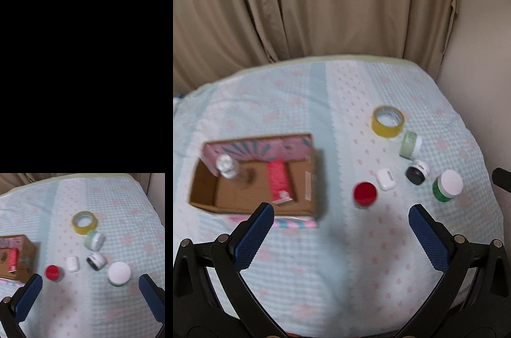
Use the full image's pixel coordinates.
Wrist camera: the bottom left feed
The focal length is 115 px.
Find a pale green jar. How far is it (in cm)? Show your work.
Position in the image: (94, 239)
Endpoints: (90, 250), (98, 231)
Span in pixels = √((98 − 90)² + (250 − 231)²) = 21 px
Real span ≈ 6.3 cm
Distance = focal length × real span / span in pixels = 115 × 6.3 / 21 = 34.5 cm
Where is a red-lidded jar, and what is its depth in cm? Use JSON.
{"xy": [53, 273], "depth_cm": 32.9}
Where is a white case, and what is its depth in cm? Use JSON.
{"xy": [72, 263], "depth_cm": 36.0}
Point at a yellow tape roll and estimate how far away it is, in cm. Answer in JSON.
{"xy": [85, 225], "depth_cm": 44.5}
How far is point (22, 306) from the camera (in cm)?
6.5
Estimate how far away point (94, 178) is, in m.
0.616
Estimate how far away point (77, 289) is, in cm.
32.9
